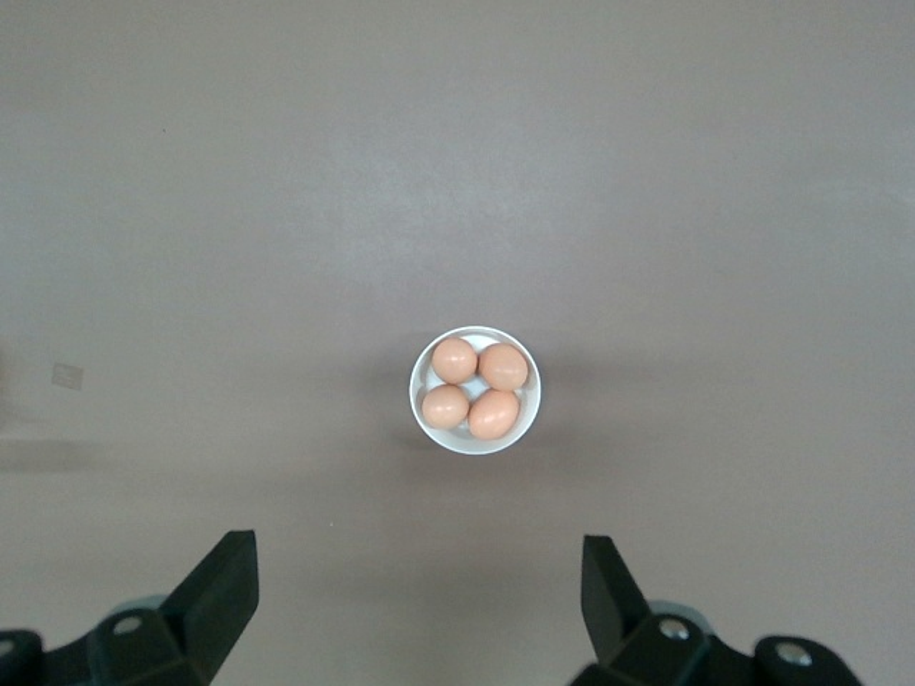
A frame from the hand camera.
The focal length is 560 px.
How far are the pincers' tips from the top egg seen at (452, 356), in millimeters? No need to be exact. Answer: 334
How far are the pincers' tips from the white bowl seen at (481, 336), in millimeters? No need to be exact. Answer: 374
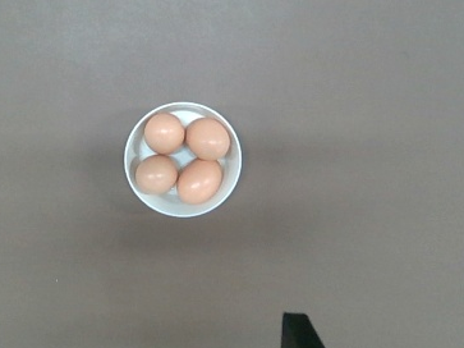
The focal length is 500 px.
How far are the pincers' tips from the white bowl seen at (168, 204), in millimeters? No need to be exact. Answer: 360
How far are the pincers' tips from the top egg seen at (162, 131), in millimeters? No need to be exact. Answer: 338
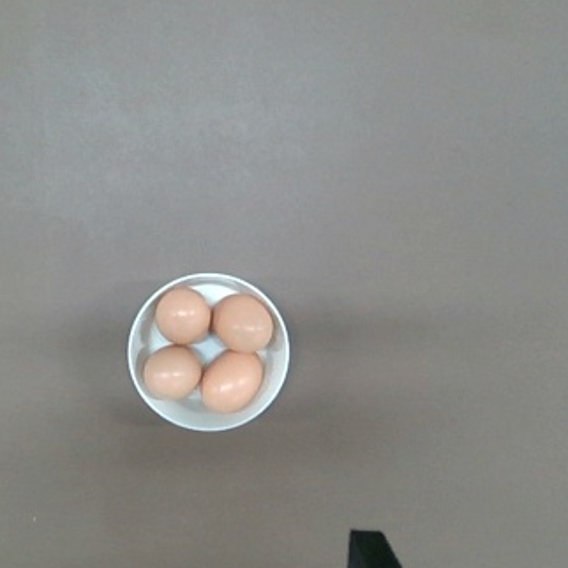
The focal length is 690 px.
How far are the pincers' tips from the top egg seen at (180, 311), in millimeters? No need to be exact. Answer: 336
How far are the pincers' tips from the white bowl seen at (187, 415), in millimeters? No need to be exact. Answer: 359
